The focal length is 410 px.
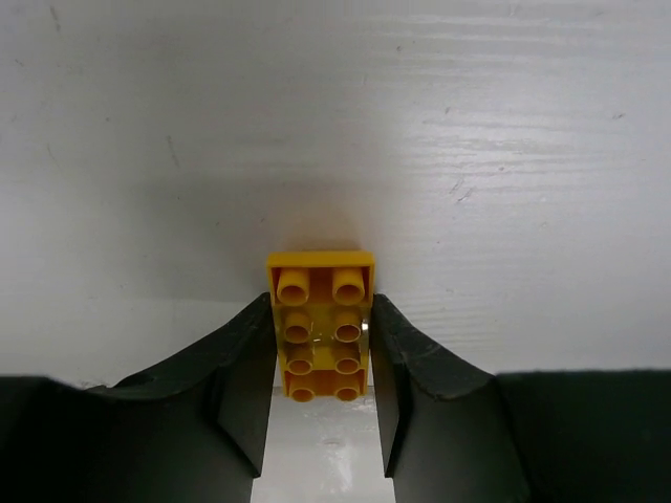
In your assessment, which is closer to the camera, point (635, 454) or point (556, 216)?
point (635, 454)

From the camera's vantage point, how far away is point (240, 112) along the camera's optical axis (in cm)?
11.2

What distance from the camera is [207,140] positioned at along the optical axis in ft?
0.383

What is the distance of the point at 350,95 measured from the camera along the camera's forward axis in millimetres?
111

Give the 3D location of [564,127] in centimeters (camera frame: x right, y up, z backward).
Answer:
(6.5, 3.8, -11.7)

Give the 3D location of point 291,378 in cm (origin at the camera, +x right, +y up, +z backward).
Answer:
(-1.7, -4.5, -15.2)

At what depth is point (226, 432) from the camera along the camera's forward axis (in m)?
0.081

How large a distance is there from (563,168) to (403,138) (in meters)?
0.051

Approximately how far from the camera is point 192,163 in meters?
0.121

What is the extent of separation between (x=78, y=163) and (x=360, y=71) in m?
0.086

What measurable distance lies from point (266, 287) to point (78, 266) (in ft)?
0.214

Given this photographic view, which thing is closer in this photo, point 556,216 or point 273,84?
point 273,84

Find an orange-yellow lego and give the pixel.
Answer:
[320, 314]

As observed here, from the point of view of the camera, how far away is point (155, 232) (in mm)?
134

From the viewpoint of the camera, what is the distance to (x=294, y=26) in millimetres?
101

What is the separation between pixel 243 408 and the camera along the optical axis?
9.5cm
